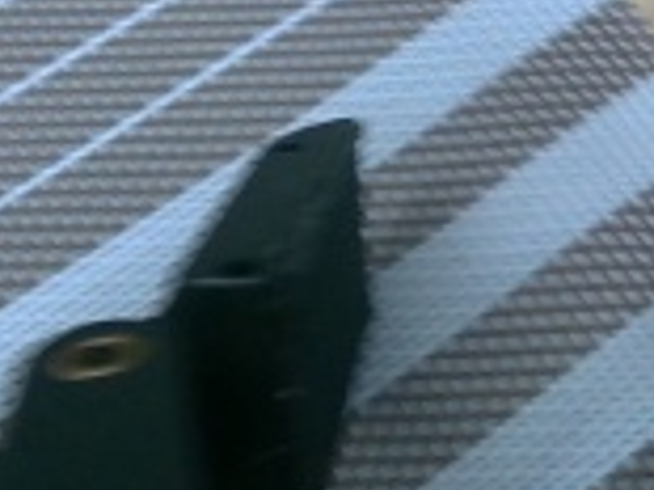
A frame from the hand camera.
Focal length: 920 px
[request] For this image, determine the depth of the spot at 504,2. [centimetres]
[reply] 12.1 cm
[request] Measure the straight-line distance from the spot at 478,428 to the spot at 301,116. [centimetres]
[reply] 4.6 cm
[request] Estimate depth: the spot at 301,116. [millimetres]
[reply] 121 mm
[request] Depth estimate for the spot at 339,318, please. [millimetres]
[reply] 90 mm
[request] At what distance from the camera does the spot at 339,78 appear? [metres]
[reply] 0.122 m
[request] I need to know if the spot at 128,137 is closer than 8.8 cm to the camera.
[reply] no
